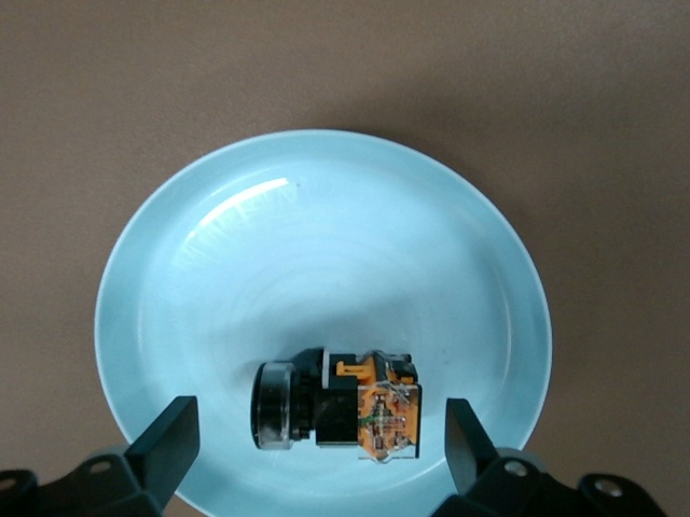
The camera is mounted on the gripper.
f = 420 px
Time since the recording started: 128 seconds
In this photo, does the orange switch at x=356, y=415 lie less than 90 millimeters from the point the shot was taken from? -> No
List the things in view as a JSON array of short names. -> ["light blue plate", "black and orange switch", "black gripper fingers", "brown surface"]
Estimate depth: the surface at x=522, y=419. -> 173 millimeters
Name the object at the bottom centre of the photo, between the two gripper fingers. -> It is a black and orange switch with clear plastic parts.
Which one is closer to the lens, the light blue plate at x=323, y=248 or the surface at x=256, y=502, in this image? -> The light blue plate at x=323, y=248
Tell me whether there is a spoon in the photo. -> No, there is no spoon in the photo.
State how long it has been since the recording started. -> It has been 128 seconds since the recording started.
